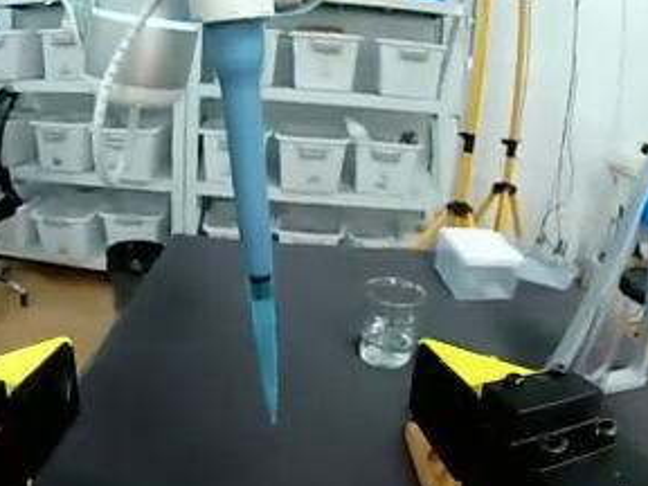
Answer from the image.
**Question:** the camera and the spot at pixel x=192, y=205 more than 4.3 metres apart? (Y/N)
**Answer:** N

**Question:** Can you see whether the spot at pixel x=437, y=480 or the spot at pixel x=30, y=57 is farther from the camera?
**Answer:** The spot at pixel x=30, y=57

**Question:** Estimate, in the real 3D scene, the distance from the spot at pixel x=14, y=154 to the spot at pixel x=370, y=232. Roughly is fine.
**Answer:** 1.8 metres

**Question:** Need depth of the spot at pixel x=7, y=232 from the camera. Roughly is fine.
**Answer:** 2.0 metres

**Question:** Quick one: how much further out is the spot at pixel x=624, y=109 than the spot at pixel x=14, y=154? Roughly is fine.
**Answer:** 0.6 metres

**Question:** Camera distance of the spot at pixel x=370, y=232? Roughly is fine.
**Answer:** 2.3 metres

